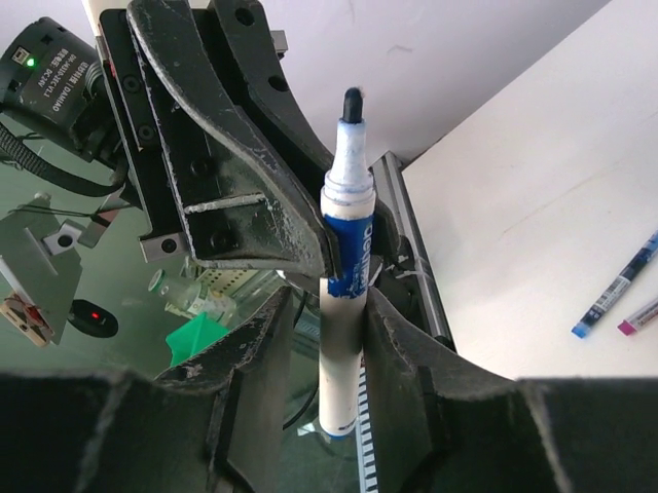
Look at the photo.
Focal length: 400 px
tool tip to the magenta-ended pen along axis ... 0.057 m
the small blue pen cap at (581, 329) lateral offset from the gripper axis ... right by 0.201 m
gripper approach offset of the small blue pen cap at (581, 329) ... 0.065 m
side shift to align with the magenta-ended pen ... right by 0.223 m
